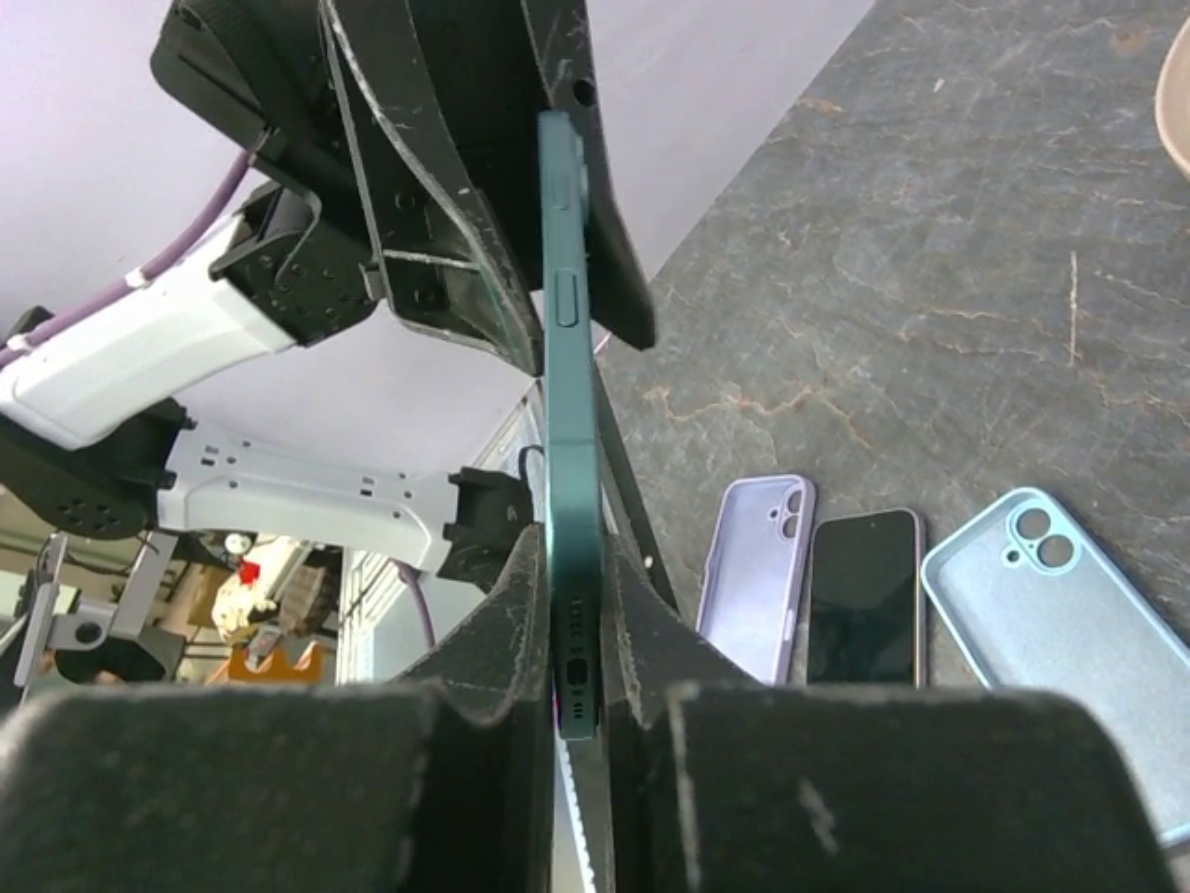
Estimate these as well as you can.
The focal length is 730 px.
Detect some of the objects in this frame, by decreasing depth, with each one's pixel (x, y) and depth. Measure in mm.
lavender phone case: [757, 555]; 487 mm
black smartphone: [865, 624]; 400 mm
light blue phone case: [1029, 598]; 342 mm

